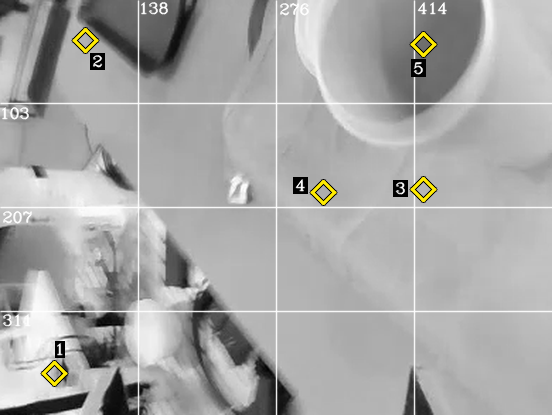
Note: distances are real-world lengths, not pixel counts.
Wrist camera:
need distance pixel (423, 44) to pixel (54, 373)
Around 111.4 cm, point to point.
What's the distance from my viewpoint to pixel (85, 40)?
Depth: 86.5 cm.
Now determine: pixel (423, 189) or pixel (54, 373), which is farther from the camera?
Pixel (54, 373) is the more distant one.
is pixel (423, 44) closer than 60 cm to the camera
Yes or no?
Yes
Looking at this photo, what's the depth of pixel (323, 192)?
41.9 cm.
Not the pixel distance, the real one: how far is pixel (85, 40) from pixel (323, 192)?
About 65.9 cm apart.
